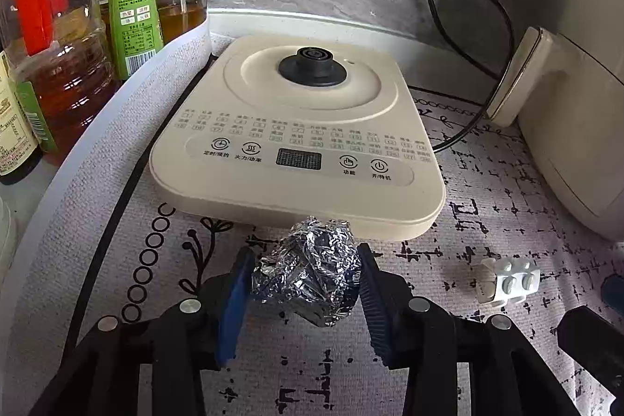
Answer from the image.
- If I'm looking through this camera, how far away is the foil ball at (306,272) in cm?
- 10.0 cm
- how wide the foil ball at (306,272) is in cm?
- 3.5 cm
